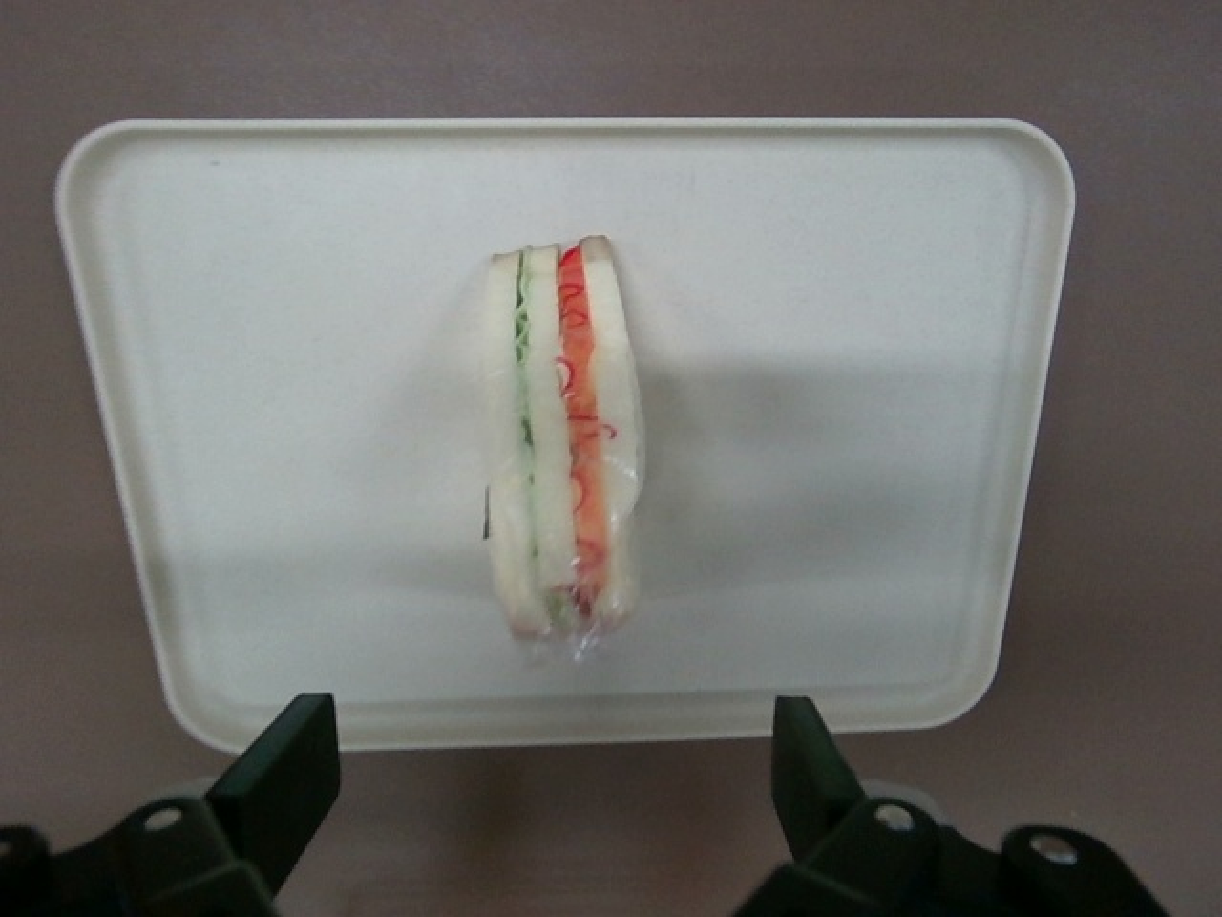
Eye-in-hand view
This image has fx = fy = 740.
The overall length of the tray works out to 38 cm.
The breadth of the tray is about 27 cm.
